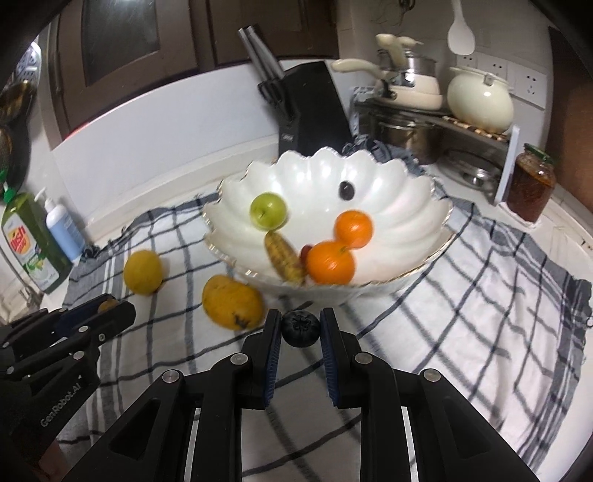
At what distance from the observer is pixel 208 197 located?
40.3cm

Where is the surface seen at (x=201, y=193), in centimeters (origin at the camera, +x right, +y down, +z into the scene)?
(-20.5, -12.9, 43.6)

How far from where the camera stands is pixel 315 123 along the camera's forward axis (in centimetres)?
40.3

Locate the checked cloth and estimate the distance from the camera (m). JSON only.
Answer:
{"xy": [463, 296], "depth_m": 0.204}

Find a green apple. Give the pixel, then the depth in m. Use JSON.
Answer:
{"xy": [267, 213], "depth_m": 0.279}

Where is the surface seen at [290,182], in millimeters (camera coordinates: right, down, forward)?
(-16, -114, 350)

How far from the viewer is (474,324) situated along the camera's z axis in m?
0.177

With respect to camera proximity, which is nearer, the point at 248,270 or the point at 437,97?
the point at 248,270

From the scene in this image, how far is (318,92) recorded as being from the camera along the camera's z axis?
14.22 inches

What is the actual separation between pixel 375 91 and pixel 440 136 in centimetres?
19.4

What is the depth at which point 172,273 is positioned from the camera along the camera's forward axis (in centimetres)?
27.4

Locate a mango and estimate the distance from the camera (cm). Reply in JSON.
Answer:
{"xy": [232, 301], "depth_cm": 19.1}

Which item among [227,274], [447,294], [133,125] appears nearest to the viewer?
[447,294]

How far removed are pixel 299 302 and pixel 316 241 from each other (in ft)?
0.286

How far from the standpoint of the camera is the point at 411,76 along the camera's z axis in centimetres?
33.5

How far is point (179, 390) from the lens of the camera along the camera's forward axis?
0.183 ft

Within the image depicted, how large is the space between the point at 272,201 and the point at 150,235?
0.242 m

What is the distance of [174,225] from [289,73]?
344 mm

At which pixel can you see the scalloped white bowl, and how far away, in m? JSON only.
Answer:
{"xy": [403, 208], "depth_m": 0.289}

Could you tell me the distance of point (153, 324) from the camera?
21.7 cm

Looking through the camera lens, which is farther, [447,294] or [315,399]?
[447,294]
